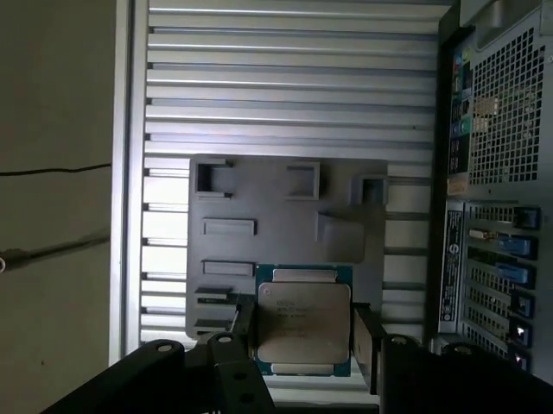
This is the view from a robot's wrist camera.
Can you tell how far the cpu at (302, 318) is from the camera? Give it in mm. The camera is 157 millimetres from the cpu at (302, 318).
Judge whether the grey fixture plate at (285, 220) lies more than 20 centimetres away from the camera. yes
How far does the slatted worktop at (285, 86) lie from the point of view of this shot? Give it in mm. Roughly 377 millimetres.
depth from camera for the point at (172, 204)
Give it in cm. Estimated at 38.5 centimetres.
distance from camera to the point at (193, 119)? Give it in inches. Approximately 15.0 inches.
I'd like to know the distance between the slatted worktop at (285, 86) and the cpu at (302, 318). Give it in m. Close to 0.290 metres.
